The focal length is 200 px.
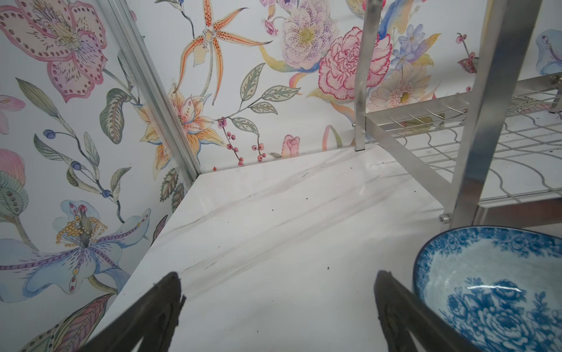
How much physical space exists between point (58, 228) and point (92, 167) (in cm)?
9.4

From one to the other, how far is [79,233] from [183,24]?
15.56 inches

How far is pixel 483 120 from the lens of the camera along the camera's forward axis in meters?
0.138

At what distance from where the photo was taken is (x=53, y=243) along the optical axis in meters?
0.256

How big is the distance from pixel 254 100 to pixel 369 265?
1.286 feet

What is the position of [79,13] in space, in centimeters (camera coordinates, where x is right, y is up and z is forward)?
(-33.0, 24.4, 32.7)

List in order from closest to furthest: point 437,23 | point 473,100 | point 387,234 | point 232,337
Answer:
point 473,100
point 232,337
point 387,234
point 437,23

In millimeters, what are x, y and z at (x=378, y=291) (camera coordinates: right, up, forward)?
(47, -53, 93)

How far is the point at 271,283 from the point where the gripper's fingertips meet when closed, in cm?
15.6

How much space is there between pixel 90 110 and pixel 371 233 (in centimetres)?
46.7

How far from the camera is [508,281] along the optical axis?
0.510 ft

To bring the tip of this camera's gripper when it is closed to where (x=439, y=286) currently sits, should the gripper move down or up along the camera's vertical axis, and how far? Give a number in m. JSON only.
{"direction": "down", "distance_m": 0.037}

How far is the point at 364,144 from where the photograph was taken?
16.73 inches

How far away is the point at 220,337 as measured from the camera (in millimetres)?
198

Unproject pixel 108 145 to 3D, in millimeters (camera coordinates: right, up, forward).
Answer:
(-298, 41, 346)

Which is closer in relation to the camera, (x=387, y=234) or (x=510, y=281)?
(x=510, y=281)

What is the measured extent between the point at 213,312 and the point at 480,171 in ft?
0.924

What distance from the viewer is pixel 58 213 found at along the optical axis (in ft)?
0.871

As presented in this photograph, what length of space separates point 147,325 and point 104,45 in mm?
480

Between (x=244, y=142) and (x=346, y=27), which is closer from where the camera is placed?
(x=346, y=27)

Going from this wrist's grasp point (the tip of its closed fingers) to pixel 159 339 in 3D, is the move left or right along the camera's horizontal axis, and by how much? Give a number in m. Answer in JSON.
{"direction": "left", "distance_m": 0.048}

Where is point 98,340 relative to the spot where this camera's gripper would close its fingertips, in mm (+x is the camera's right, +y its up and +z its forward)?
(-54, 3, -34)

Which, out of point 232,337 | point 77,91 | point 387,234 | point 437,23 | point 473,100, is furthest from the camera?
point 437,23

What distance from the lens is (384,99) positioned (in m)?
0.463

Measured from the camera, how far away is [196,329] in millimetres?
208

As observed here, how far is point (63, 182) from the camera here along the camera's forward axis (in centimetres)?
27.6
